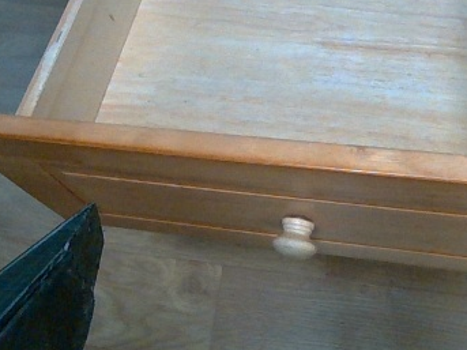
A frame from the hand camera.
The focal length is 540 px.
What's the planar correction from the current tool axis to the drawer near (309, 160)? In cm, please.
right: 1.0 cm, down: 7.2 cm
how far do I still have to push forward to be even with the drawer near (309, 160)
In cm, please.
11.5 cm
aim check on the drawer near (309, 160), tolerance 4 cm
no
